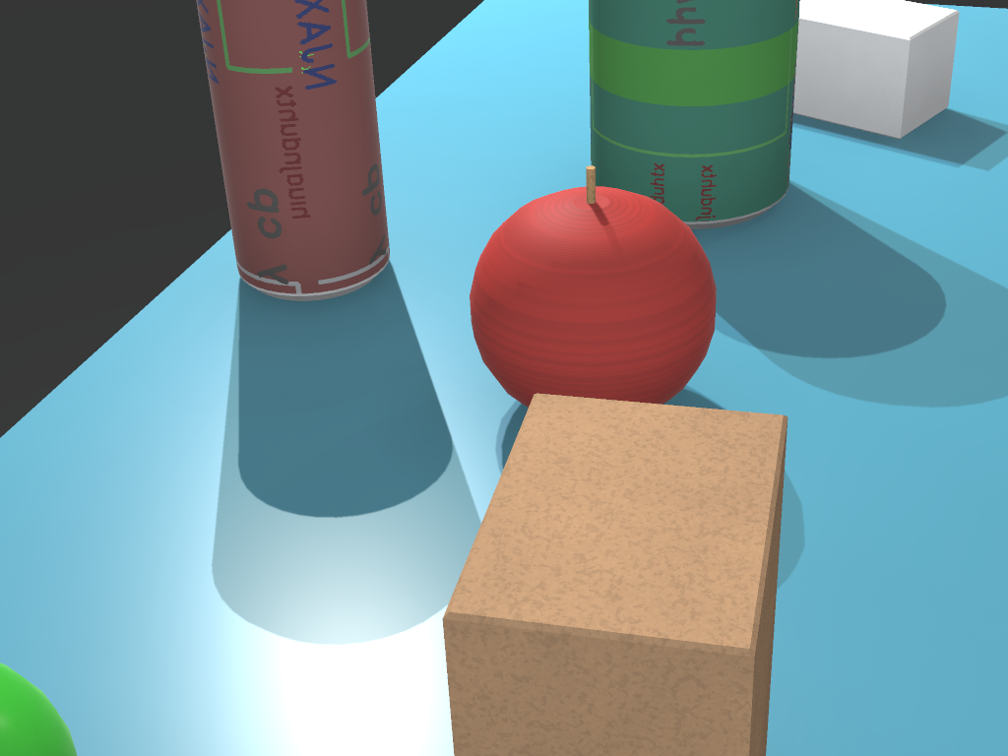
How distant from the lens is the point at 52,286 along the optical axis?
2.005m

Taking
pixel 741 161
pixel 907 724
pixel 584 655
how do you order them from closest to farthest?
pixel 584 655 → pixel 907 724 → pixel 741 161

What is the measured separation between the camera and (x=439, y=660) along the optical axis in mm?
351

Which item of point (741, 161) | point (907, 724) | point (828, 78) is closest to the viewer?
point (907, 724)

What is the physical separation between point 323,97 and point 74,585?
0.568 feet

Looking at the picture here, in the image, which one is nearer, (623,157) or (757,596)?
(757,596)

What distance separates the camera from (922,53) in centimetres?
59.1

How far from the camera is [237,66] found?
462 millimetres

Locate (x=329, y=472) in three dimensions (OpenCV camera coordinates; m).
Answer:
(-0.049, 0.027, 0.419)

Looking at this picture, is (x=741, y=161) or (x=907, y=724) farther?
(x=741, y=161)

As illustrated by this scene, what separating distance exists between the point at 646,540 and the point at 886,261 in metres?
0.303

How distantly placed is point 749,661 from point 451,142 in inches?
16.98

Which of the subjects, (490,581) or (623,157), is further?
(623,157)

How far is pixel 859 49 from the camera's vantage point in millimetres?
595

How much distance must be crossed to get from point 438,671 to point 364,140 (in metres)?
0.203

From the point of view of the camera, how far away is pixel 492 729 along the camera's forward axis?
234 mm

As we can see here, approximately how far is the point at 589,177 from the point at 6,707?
0.209 meters

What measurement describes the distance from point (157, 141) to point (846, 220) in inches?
80.15

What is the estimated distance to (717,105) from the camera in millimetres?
511

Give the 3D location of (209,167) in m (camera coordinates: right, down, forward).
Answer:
(-0.458, -0.326, 2.327)

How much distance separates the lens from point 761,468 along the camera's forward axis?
0.829 ft

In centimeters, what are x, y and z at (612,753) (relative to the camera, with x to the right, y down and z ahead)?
(1.7, 5.8, 23.1)

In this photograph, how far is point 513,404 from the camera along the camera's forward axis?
1.461 ft
